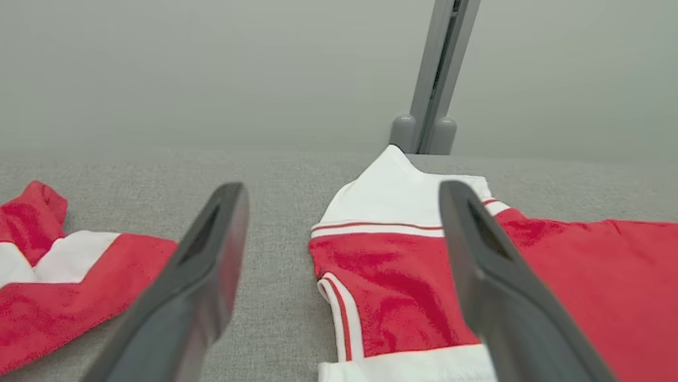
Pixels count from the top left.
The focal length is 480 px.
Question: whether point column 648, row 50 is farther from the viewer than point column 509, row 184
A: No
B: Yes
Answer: B: Yes

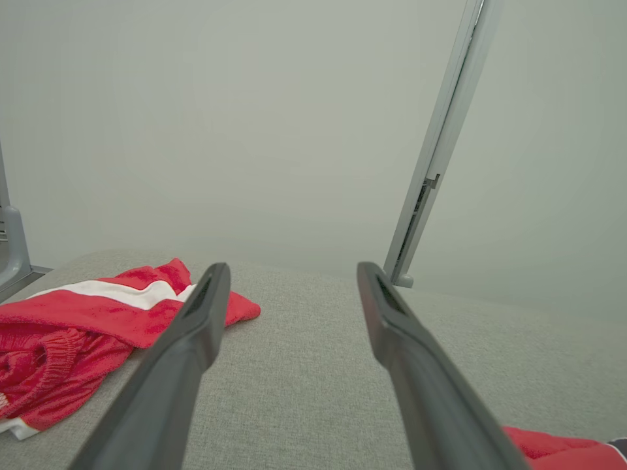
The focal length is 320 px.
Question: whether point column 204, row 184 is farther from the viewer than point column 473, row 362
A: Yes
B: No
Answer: A: Yes

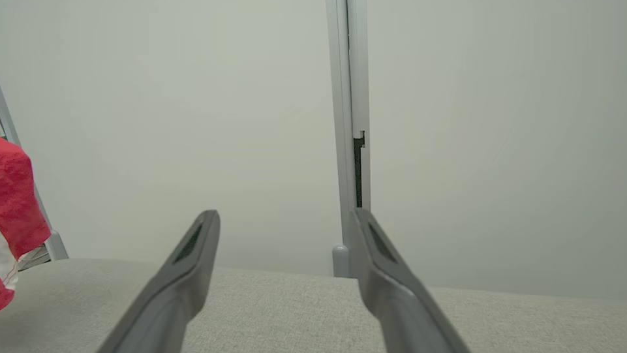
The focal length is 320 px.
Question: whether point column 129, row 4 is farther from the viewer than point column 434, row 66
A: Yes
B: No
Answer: A: Yes

